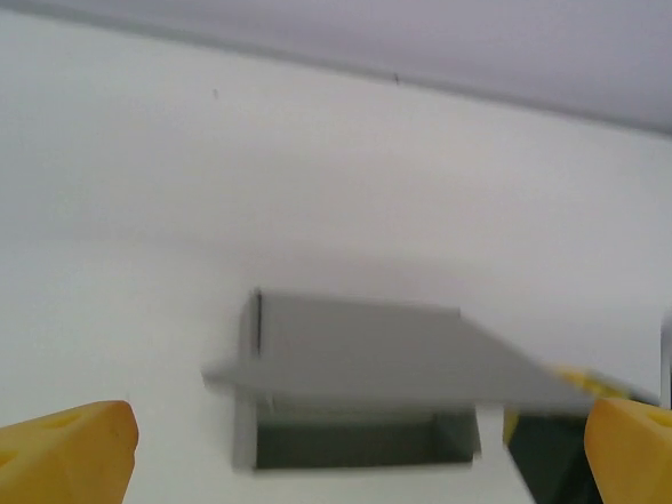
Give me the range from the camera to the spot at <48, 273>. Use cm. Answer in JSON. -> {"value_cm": 28.4}
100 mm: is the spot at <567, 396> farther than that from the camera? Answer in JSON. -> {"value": true}
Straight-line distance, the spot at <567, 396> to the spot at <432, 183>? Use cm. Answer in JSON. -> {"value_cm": 28.3}
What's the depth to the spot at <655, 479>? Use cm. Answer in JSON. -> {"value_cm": 7.1}
